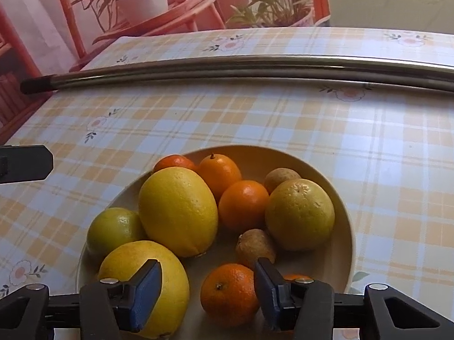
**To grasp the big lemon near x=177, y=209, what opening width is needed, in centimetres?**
5.3 centimetres

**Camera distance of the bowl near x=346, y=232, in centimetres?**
20.1 centimetres

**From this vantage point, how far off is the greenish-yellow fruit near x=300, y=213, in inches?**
7.8 inches

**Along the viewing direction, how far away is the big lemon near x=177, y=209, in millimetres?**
217 millimetres

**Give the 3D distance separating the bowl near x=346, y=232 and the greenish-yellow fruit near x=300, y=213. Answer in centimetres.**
3.4 centimetres

